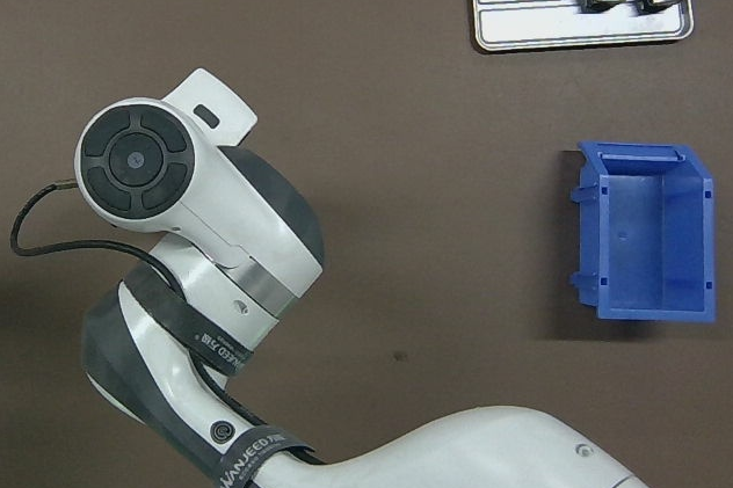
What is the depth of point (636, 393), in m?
0.84
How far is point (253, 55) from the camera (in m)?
0.87
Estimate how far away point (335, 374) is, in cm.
83.7
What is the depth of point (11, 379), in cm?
83.8
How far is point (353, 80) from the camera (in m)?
0.86
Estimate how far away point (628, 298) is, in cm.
84.1
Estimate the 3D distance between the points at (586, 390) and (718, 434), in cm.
14.7
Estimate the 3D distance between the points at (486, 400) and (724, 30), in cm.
48.3
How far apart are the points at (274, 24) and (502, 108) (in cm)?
26.3
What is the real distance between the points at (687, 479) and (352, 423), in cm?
35.3
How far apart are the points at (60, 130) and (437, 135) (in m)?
0.41
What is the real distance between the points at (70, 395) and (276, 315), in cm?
40.5
